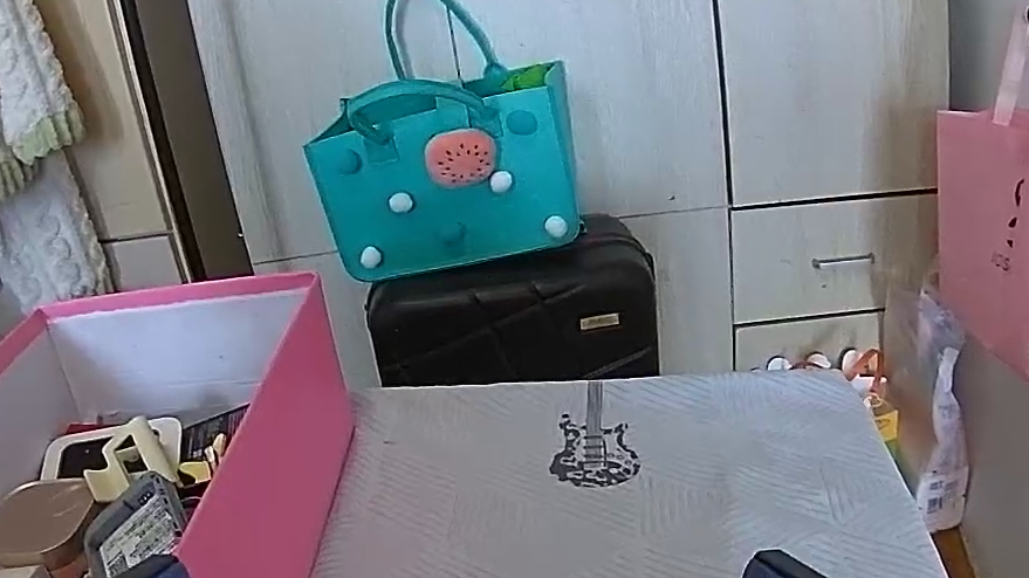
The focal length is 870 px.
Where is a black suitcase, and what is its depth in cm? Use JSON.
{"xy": [569, 312], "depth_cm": 106.0}
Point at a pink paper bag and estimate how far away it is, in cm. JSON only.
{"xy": [1017, 186], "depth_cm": 80.5}
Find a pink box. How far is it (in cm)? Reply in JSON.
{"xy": [192, 350], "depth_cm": 54.6}
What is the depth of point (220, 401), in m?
0.561
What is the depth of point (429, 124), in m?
0.990
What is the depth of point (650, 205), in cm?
121.9
